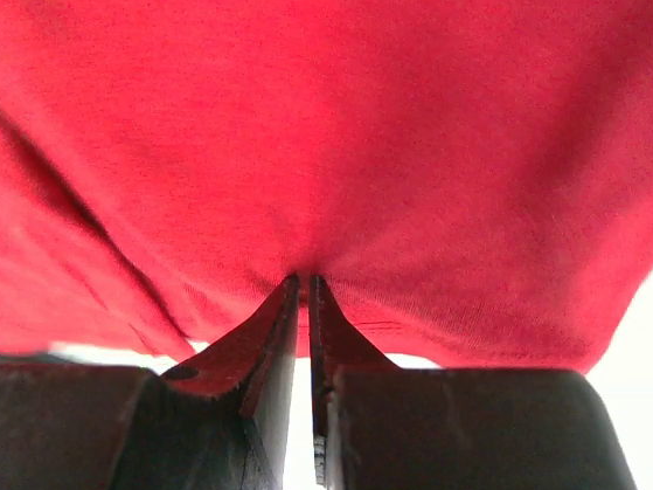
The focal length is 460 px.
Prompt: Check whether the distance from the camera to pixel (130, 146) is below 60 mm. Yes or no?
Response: no

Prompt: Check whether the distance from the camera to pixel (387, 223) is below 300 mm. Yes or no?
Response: yes

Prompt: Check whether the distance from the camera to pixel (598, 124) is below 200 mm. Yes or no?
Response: yes

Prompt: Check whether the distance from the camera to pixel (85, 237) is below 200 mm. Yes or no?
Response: yes

